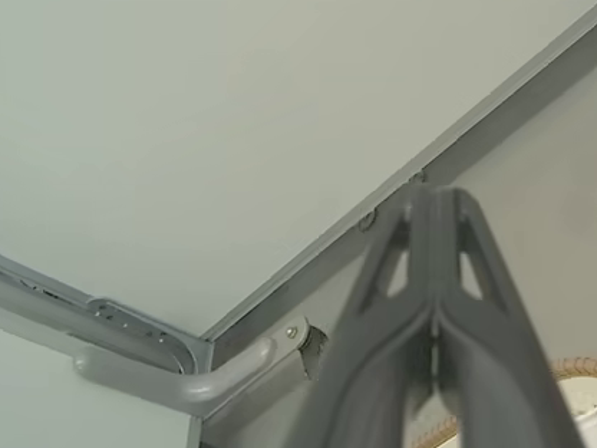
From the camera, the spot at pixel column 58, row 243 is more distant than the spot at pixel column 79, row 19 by twenty-one centimetres.
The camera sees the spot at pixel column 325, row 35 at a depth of seventy-five centimetres.
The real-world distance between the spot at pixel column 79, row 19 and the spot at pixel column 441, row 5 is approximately thirty-seven centimetres.
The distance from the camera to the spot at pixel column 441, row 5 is seventy-two centimetres.
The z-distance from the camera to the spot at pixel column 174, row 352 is one hundred seven centimetres.
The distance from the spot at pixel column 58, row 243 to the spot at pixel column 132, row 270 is ten centimetres.
